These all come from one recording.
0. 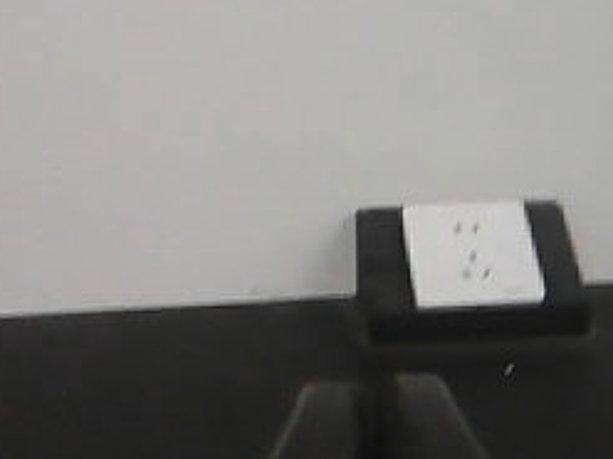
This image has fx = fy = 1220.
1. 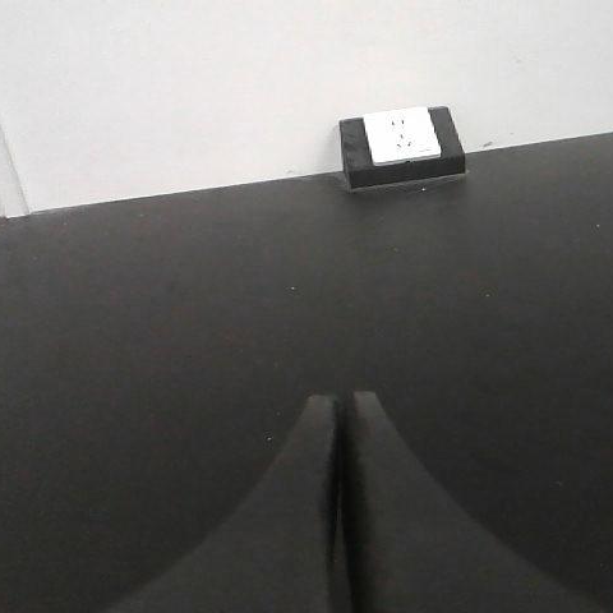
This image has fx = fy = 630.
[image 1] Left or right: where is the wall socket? Right.
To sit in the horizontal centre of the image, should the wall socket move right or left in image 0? Left.
